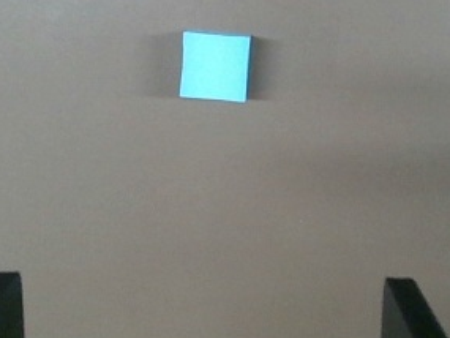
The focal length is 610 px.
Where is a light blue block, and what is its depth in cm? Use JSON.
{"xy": [217, 59], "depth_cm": 55.9}
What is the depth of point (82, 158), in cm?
63.0
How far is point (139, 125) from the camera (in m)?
0.625
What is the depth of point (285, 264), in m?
0.638
